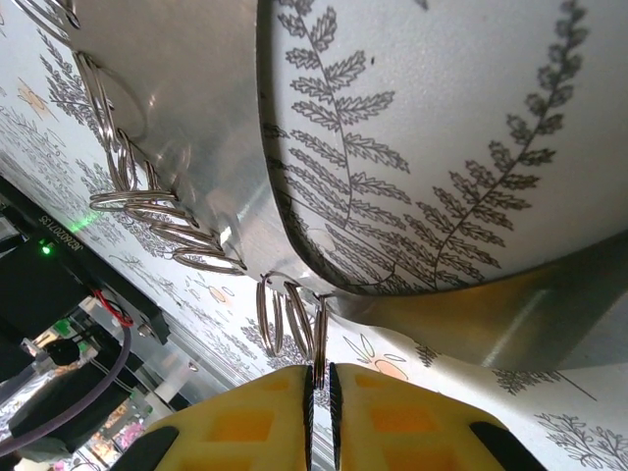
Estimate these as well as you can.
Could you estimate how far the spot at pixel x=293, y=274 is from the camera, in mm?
98
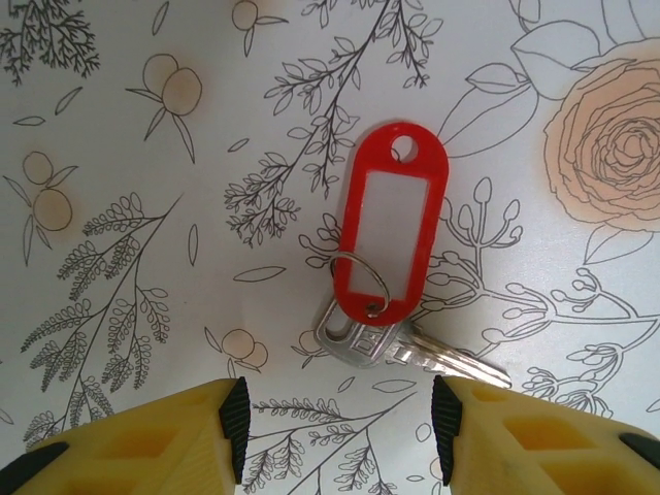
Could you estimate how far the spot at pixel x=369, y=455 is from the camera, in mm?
117
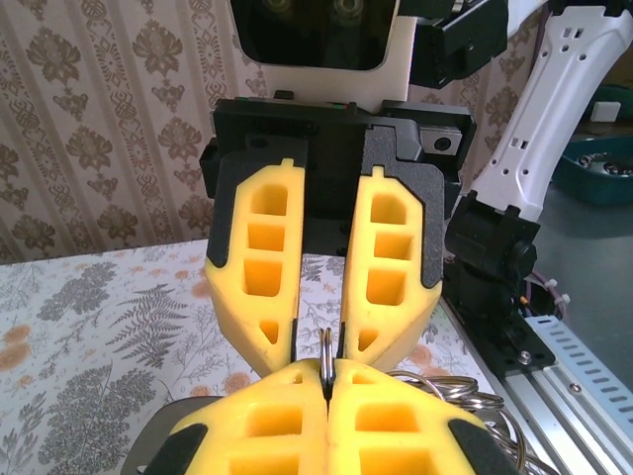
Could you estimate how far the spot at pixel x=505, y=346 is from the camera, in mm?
424
